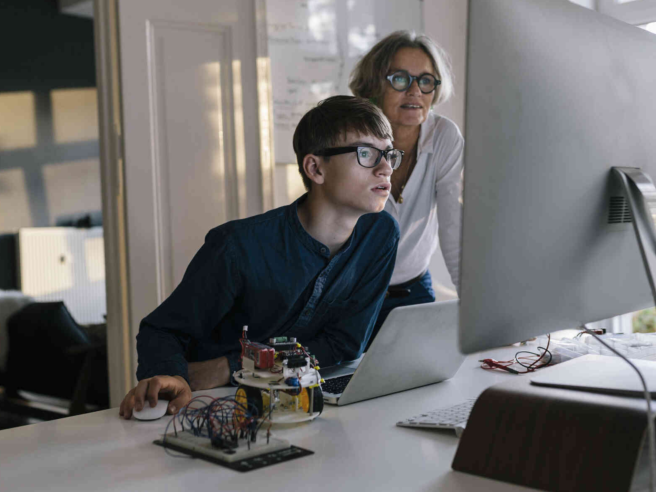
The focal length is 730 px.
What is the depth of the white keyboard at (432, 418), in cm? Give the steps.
Edge pixels: (396, 424), (475, 400)
Actual size ≈ 11.5 cm
Apparent size = sqrt((475 - 396)^2 + (424 - 400)^2) = 83 px
Depth = focal length * actual size / apparent size = 730 * 11.5 / 83 = 101.1 cm
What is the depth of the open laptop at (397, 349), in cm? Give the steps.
Edge pixels: (323, 390), (463, 355)
Actual size ≈ 23.2 cm
Apparent size = sqrt((463 - 323)^2 + (390 - 355)^2) = 144 px
Depth = focal length * actual size / apparent size = 730 * 23.2 / 144 = 117.6 cm
